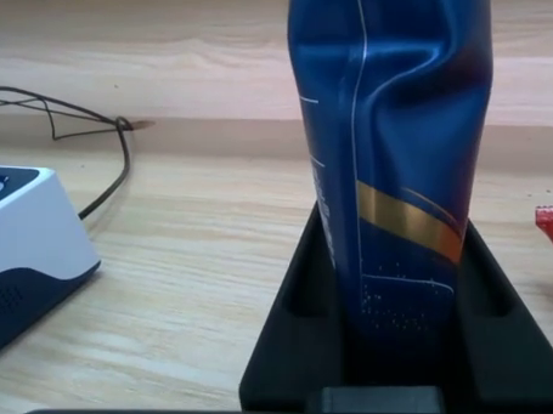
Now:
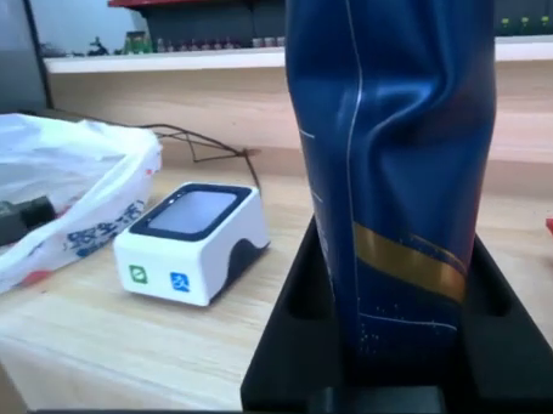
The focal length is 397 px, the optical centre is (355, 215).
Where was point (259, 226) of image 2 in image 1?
[66, 239]
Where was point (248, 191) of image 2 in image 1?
[32, 176]
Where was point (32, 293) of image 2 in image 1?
out of view
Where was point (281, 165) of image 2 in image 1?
[178, 140]
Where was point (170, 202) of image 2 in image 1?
out of view
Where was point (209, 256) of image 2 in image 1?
out of view
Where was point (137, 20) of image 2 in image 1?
out of view
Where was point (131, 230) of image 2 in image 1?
out of view
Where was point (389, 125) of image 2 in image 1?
on the gripper
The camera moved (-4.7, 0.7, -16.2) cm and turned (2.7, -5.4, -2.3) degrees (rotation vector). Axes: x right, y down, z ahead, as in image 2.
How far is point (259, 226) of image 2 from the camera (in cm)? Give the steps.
Same point in image 1: (66, 239)
Lens distortion: small
With the camera's turn undone = (66, 239) rotated by (-2.7, 5.4, 2.3) degrees = (118, 246)
Disparity in x = 118 - 259 = -141 px
Pixels from centre = 118 - 355 = -237 px
Depth = (focal length * move right - pixels from centre * move ahead) / disparity = (397 * (-4.7) - (-237) * (-16.2)) / (-141) = (-1865.9 - 3839.4) / (-141) = -5705.3 / (-141) = 40.5 cm
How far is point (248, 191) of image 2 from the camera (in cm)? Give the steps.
Same point in image 1: (32, 176)
Lens distortion: small
With the camera's turn undone = (32, 176) rotated by (-2.7, 5.4, 2.3) degrees = (92, 186)
Disparity in x = 92 - 248 = -156 px
Pixels from centre = 92 - 355 = -263 px
Depth = (focal length * move right - pixels from centre * move ahead) / disparity = (397 * (-4.7) - (-263) * (-16.2)) / (-156) = (-1865.9 - 4260.6) / (-156) = -6126.5 / (-156) = 39.3 cm
